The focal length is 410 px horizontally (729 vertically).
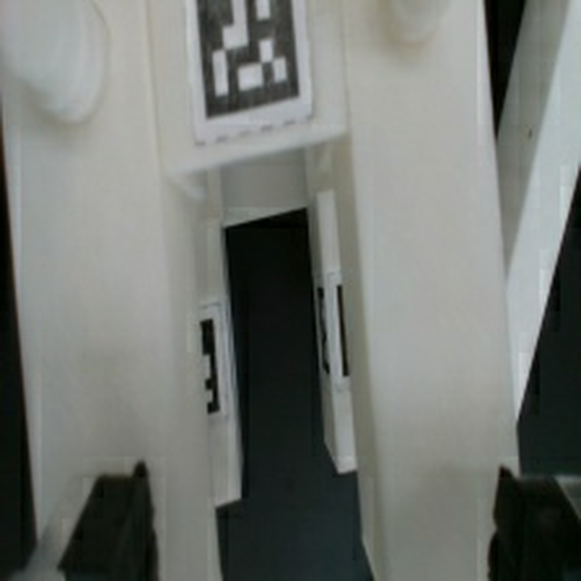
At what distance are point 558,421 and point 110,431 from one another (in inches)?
8.81

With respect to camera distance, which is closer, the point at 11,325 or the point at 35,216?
the point at 35,216

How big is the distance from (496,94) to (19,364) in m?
0.23

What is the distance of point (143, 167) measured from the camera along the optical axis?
104mm

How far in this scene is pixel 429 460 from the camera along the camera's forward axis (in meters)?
0.11

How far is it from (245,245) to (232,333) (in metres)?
0.03

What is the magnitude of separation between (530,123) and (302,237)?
0.10 m

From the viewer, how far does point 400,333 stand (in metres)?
0.11

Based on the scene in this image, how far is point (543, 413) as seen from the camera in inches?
8.67

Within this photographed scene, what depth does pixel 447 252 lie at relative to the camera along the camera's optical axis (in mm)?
106

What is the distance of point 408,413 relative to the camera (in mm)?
108

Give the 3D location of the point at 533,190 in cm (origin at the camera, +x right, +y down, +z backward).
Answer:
(9.8, -2.2, -16.8)

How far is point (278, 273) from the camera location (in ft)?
0.64

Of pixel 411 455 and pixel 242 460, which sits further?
pixel 242 460

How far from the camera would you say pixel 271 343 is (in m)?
0.20

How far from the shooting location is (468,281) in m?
0.11

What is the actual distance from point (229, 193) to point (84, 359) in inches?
3.65

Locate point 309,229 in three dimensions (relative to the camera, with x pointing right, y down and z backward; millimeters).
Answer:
(7, -15, -188)

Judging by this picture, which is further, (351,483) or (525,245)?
(351,483)

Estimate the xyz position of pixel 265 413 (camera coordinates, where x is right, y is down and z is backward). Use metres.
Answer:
(-0.015, 0.037, -0.208)

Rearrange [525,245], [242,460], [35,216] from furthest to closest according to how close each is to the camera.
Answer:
[242,460]
[525,245]
[35,216]

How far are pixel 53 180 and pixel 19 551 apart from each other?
0.524 ft

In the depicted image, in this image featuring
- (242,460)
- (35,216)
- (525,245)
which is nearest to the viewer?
(35,216)
